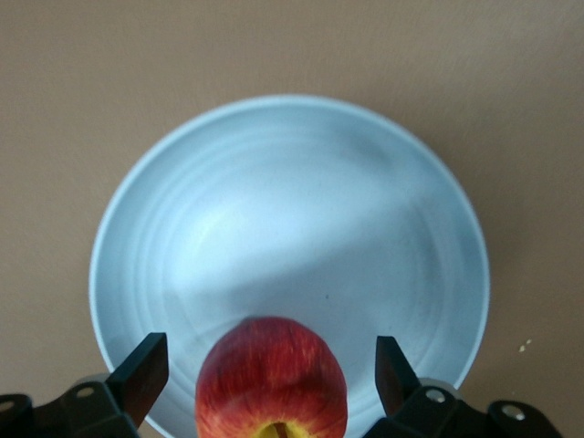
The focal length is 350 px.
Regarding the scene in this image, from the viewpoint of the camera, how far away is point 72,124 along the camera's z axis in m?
0.18

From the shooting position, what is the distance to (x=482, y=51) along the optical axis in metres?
0.18

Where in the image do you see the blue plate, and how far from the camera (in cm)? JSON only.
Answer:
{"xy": [293, 210], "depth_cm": 19.0}

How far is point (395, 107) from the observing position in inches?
7.35

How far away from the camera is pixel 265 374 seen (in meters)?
0.15

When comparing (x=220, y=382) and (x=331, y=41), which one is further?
(x=331, y=41)

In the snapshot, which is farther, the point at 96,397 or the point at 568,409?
the point at 568,409

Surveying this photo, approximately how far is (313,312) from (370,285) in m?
0.04

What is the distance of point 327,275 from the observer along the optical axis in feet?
0.65

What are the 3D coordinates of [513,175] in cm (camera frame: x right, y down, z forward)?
(12.1, -2.6, 19.4)

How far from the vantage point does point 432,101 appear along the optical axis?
187 mm

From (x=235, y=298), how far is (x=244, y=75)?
0.394 feet

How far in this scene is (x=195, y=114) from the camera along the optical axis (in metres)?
0.19

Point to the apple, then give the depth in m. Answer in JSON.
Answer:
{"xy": [271, 374], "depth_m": 0.148}

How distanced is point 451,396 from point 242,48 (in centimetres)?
17.6

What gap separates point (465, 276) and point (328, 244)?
0.238ft

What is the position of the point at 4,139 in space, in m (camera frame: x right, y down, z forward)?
(-0.154, -0.044, 0.186)

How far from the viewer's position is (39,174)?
7.45 inches

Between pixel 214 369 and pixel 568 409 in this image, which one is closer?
pixel 214 369
